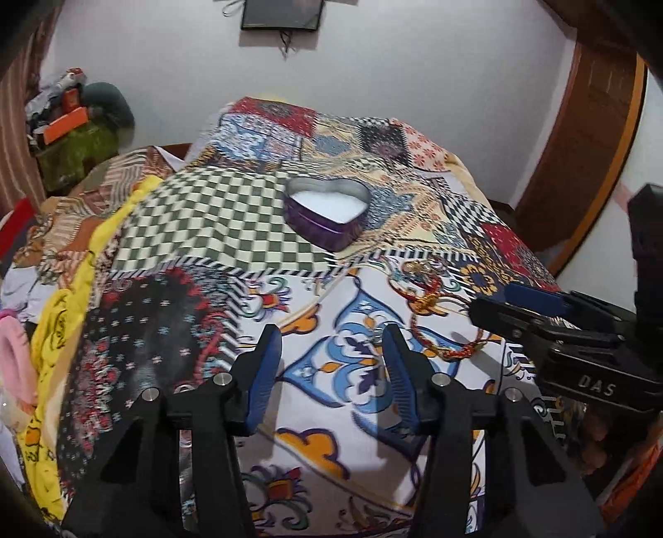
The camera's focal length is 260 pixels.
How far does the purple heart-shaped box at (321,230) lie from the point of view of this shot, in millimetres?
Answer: 247 millimetres
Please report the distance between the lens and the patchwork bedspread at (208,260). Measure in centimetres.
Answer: 20.4 centimetres
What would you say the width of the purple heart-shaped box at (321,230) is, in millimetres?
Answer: 87 millimetres
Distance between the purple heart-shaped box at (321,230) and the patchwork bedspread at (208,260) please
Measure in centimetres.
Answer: 11.1 centimetres
